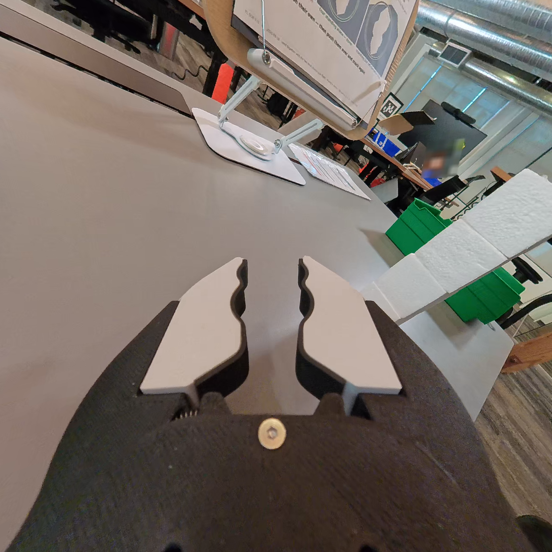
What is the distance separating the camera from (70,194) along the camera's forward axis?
18.7 centimetres

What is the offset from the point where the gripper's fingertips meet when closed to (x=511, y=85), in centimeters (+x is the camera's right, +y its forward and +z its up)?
(483.2, 461.0, 390.6)

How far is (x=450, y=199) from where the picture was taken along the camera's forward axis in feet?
13.411

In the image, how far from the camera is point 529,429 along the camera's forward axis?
6.131 ft

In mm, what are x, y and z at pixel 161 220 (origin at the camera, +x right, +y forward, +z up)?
(-109, 221, 53)

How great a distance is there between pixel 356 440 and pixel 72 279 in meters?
0.181

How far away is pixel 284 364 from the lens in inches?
7.58

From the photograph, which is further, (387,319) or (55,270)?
(55,270)

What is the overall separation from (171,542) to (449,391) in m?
0.069

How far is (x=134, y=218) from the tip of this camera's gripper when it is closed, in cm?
14.4

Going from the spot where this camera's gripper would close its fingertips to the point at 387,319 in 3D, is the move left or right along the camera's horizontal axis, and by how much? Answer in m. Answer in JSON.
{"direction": "right", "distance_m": 0.042}

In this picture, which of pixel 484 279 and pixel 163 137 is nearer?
pixel 163 137

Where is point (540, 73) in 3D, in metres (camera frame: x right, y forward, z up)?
(4.320, 3.776, 3.307)

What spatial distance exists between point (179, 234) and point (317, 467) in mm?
219

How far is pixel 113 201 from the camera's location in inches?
8.06

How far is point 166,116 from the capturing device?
368mm

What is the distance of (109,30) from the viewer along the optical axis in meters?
1.385

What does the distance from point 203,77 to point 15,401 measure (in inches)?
176.34

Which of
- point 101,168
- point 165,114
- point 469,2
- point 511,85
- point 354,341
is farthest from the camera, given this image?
point 511,85

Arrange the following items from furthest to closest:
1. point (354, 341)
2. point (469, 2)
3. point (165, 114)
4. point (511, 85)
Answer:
point (511, 85) → point (469, 2) → point (165, 114) → point (354, 341)

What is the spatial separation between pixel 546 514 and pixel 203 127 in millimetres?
2529

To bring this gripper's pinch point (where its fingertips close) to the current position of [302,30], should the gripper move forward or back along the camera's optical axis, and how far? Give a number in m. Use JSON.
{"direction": "forward", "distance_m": 0.154}

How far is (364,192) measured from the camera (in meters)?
0.786

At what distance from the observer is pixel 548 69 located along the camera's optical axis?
3628 mm

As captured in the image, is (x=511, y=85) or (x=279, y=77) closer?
(x=279, y=77)

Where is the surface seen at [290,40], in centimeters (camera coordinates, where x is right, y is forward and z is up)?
(1.8, 29.5, 30.0)

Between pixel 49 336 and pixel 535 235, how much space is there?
0.324 metres
